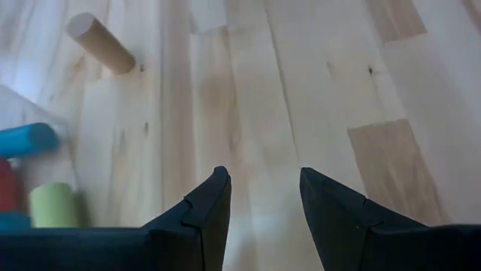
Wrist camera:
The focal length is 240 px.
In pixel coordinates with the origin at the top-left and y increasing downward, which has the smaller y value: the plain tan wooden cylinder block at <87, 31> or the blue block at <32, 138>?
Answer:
the plain tan wooden cylinder block
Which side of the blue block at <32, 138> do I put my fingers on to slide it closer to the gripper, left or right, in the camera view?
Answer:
left
